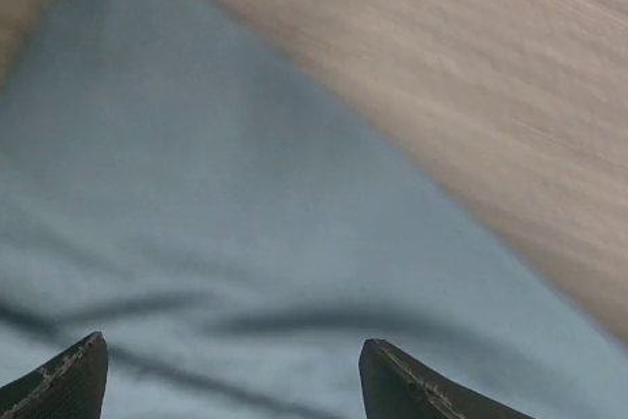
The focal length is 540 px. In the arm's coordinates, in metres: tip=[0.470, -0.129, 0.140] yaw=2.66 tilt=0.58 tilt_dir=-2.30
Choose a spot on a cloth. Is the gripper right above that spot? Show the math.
Cloth: at (162, 189)
Spot straight below the gripper: (200, 244)
Gap right in the image ≈ -0.017 m
Gap up in the image ≈ 0.027 m
Image right, in the arm's axes = (cos(yaw), sin(yaw)) = (cos(2.66), sin(2.66)) = (-0.886, 0.463)
Image up, in the arm's axes = (-sin(yaw), cos(yaw)) = (-0.463, -0.886)
Move = gap right * image right + gap up * image up = -0.017 * (-0.886, 0.463) + 0.027 * (-0.463, -0.886) = (0.003, -0.032) m
Target = tip + move = (0.470, -0.129) + (0.003, -0.032) = (0.473, -0.161) m
Length of the move = sqrt(0.003^2 + (-0.032)^2) = 0.032 m
Lined up (within 0.02 m)? 0.032 >= 0.02, so no
